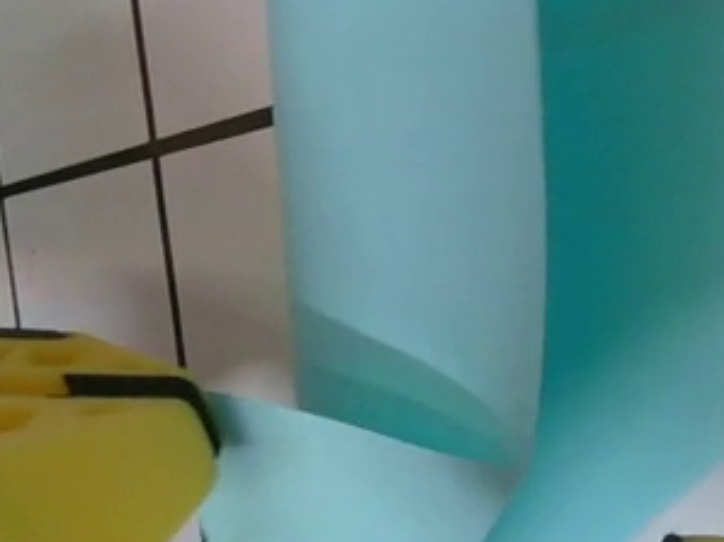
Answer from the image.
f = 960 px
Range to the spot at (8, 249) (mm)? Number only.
303
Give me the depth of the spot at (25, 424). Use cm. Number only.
14.3
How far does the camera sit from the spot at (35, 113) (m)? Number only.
0.274
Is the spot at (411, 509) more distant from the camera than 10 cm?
Yes.
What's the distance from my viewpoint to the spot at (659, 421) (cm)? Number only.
12.6
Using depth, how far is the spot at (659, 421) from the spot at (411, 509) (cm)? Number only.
5.6
